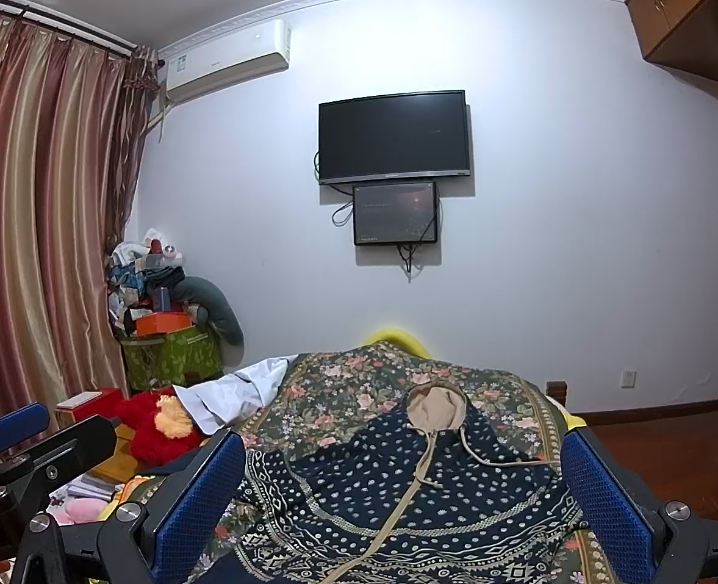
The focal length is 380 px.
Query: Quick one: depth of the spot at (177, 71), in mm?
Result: 1895 millimeters or so.
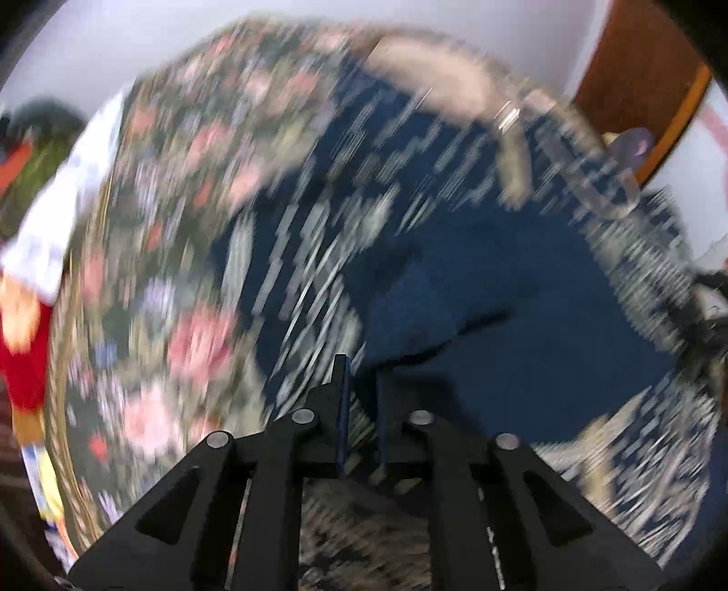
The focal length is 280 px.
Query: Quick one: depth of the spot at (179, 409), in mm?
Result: 160 millimeters or so.
